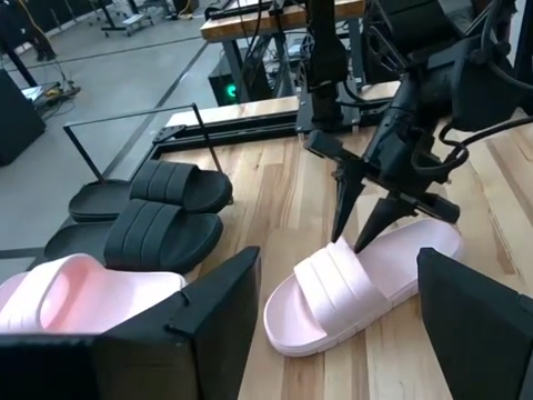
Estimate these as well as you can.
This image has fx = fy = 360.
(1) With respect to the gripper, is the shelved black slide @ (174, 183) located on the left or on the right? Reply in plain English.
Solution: Aligning the TCP with the shelved black slide @ (174, 183) requires a shift to the left.
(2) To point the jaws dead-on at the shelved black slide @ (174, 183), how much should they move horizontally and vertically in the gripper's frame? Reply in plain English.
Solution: The alignment correction needed for the shelved black slide @ (174, 183) in the tool frame is 8.0in to the left and 3.6in down.
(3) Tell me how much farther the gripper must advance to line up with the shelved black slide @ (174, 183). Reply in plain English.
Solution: Along where the gripper points, the separation between its tips and the shelved black slide @ (174, 183) is 15.1in.
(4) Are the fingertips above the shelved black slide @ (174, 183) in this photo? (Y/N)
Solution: N.
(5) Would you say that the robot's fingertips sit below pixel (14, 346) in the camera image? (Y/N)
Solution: N.
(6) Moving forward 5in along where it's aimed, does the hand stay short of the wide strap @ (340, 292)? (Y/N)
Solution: Y
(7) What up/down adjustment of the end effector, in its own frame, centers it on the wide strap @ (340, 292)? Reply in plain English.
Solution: The gripper's vertical error to the wide strap @ (340, 292), expressed in its own frame, is 6.4in down.
